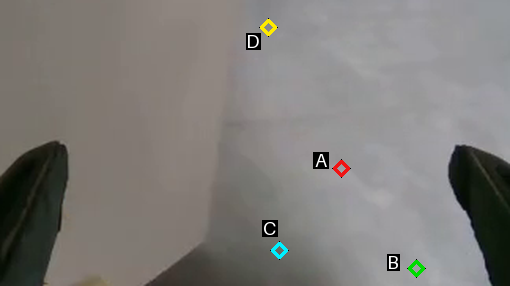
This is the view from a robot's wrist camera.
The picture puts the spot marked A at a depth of 736 mm.
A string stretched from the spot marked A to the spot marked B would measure 172 mm.
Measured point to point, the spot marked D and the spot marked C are 323 mm apart.
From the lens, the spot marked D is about 754 mm away.
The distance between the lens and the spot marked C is 735 mm.
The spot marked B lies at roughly 717 mm from the camera.
